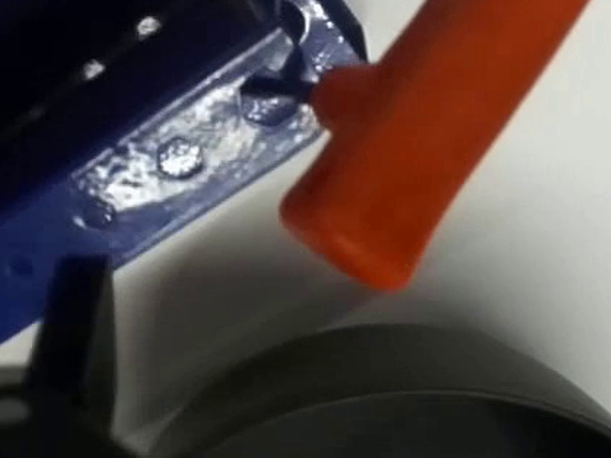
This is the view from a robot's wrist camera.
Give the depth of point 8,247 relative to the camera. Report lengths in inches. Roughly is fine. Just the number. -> 9
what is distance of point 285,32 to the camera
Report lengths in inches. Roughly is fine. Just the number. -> 8
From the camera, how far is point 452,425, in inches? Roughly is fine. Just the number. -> 12
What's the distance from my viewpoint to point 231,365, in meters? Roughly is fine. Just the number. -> 0.30
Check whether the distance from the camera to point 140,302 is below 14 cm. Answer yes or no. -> No.
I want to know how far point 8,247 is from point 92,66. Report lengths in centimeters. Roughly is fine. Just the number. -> 5
